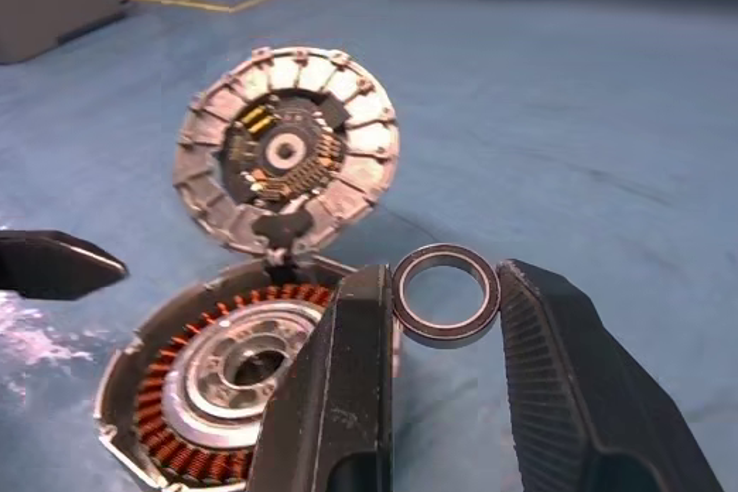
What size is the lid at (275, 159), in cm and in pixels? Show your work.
Actual size: about 9.1 cm
Opposite edges: (196, 222), (375, 81)
Size in pixels = sqrt((375 - 196)^2 + (222 - 81)^2) = 228 px
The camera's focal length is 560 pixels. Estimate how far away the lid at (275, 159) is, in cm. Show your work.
Distance from the camera = focal length * actual size / size in pixels = 560 * 9.1 / 228 = 22.4 cm
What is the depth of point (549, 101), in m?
0.358
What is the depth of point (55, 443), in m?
0.203
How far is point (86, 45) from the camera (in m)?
0.756
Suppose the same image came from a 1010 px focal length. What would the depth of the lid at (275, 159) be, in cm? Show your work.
Distance from the camera = focal length * actual size / size in pixels = 1010 * 9.1 / 228 = 40.3 cm
